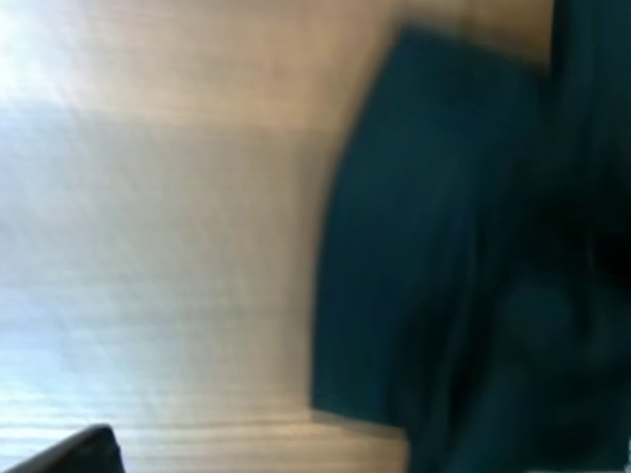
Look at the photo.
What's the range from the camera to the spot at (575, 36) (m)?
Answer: It's roughly 0.226 m from the lens.
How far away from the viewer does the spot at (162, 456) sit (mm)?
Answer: The camera is 276 mm from the spot at (162, 456).
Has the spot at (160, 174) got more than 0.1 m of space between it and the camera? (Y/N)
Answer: Y
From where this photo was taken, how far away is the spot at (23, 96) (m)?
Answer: Its depth is about 0.222 m.
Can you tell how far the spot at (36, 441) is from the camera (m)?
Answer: Its depth is about 0.266 m.
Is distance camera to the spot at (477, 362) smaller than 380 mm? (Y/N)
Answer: Y
